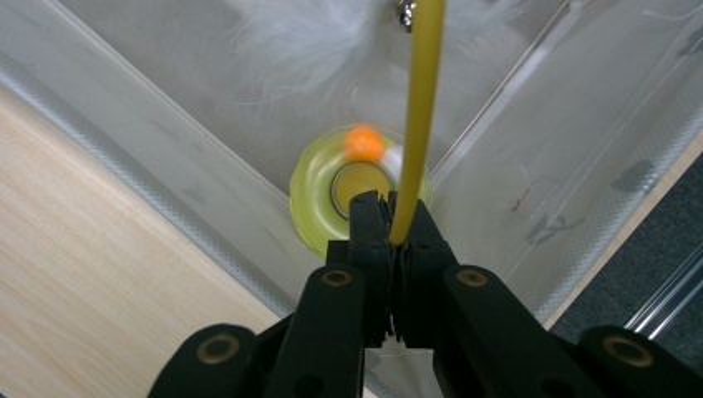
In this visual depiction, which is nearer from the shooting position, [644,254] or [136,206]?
[136,206]

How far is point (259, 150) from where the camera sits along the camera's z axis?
289mm

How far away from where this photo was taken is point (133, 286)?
0.300 metres

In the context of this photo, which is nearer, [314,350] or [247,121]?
[314,350]

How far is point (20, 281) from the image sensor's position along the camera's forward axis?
300 mm

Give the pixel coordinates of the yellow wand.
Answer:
[420,115]

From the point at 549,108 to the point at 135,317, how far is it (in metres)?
0.344

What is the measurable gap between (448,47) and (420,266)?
0.255 m

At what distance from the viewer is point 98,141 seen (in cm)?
9.9

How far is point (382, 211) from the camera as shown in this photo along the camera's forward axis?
4.39 inches

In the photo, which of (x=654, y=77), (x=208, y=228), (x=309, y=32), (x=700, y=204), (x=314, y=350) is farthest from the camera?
(x=700, y=204)

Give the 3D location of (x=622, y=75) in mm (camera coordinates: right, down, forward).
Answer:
(115, -52, 150)

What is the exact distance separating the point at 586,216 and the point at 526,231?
0.027m

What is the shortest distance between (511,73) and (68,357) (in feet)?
1.436

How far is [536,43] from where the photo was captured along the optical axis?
28.6cm

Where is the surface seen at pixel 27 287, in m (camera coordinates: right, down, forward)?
(-0.271, 0.074, 0.300)

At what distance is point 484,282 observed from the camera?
72 mm

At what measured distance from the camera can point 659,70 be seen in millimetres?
129
